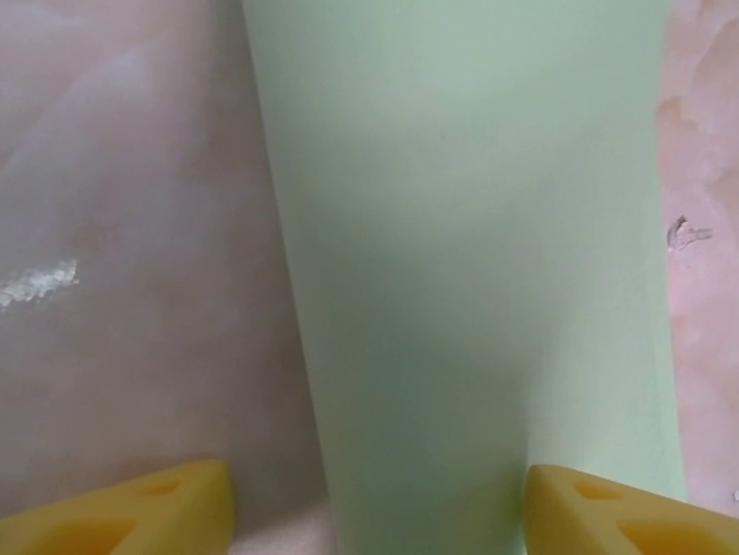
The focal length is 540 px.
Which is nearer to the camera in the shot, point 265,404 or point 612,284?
point 265,404

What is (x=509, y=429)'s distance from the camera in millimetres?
109

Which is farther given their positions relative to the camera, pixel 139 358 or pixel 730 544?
pixel 139 358

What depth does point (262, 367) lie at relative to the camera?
95 millimetres

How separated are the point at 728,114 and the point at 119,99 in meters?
0.130

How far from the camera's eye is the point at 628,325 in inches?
4.71

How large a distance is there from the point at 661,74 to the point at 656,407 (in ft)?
0.249

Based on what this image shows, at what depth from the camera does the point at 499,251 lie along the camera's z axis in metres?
0.105

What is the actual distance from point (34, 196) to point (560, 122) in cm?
9.3

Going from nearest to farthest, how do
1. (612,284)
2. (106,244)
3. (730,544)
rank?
(730,544) < (106,244) < (612,284)

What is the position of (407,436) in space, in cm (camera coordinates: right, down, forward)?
(0.7, 3.0, 10.2)

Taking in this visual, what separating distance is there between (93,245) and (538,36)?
88 millimetres

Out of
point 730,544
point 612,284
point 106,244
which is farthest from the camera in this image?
point 612,284

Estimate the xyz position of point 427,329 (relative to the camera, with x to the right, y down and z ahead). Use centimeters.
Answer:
(1.1, 1.0, 10.1)

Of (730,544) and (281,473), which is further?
(281,473)

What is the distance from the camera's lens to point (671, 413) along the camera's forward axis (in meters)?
0.129

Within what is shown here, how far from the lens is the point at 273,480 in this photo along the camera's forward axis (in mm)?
98

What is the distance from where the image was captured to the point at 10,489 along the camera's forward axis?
83 millimetres

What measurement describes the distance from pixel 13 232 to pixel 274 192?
0.129ft

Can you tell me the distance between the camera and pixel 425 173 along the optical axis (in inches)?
3.84

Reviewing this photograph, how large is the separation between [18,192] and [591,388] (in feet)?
0.371

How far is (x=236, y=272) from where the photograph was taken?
9.1cm

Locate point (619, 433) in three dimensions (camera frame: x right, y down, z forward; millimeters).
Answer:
(57, 36, 122)
